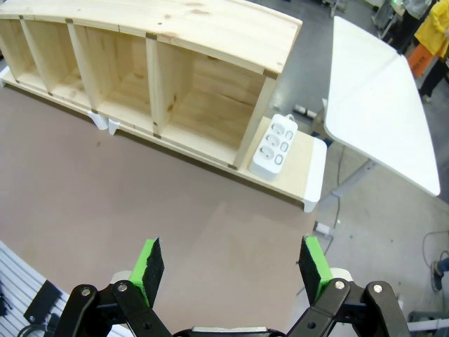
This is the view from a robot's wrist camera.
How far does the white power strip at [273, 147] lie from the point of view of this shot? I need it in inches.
approximately 23.0 inches

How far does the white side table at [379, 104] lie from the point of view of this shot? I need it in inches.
approximately 36.9 inches

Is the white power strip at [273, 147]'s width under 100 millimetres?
yes

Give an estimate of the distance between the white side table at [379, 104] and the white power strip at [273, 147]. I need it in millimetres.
approximately 705 millimetres

